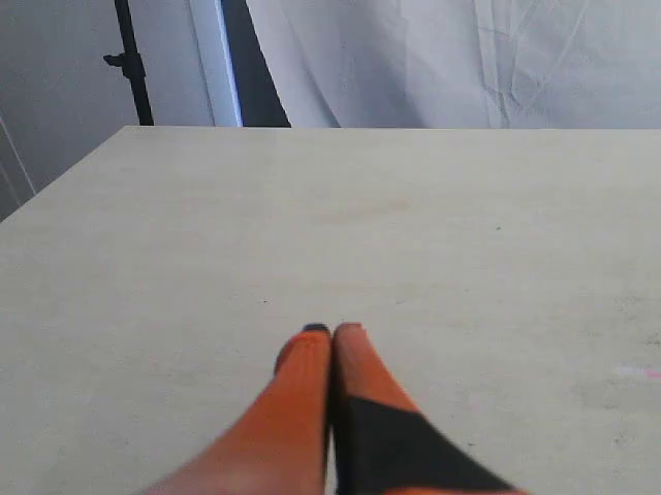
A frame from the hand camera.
- lens-to-point at 294,423 distance (mm): 75
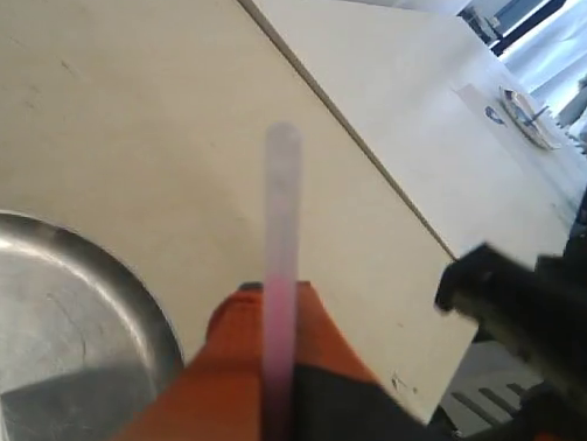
- lens-to-point at 339,170 distance (mm): 779
